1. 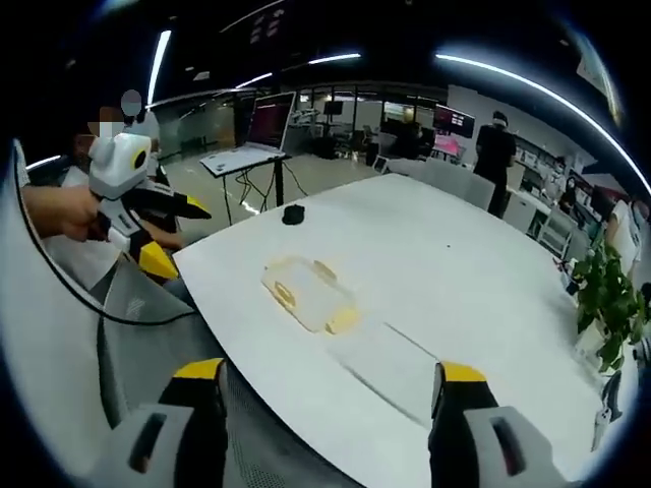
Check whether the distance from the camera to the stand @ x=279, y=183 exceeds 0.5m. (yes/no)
Yes
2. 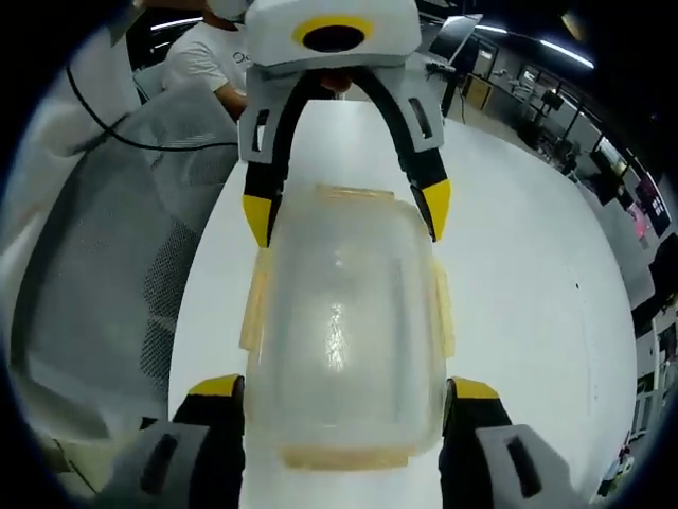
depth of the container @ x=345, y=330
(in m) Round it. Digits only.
0.16
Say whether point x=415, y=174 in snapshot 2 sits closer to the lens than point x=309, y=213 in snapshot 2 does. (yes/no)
Yes
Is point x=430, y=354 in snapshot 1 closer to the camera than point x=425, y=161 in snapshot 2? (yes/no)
No
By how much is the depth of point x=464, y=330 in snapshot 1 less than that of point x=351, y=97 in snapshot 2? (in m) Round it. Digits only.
1.75
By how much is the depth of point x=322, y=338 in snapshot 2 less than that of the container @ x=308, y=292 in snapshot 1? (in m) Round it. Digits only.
0.23
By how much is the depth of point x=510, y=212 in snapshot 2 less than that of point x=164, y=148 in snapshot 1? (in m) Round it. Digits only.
3.27
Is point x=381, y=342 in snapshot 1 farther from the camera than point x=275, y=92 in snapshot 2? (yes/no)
Yes
